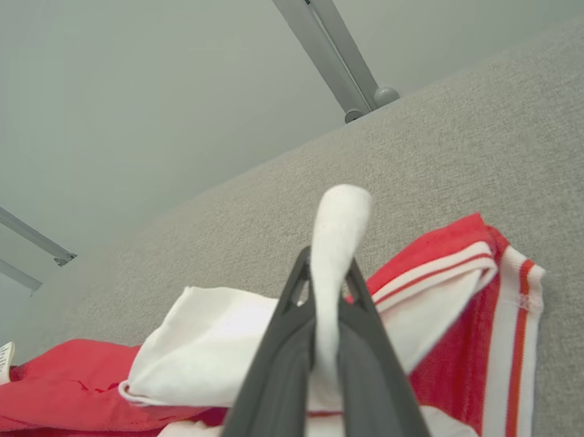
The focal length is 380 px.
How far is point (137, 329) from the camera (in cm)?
30.9
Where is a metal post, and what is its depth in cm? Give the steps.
Position in the image: (319, 34)
Opposite edges: (296, 37), (337, 11)
Size in pixels = sqrt((337 - 296)^2 + (37 - 11)^2) = 49 px
True size ≈ 7.1 cm
Distance from the camera = focal length * true size / size in pixels = 380 * 7.1 / 49 = 55.1 cm
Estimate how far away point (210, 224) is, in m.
0.368
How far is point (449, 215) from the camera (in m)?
0.204
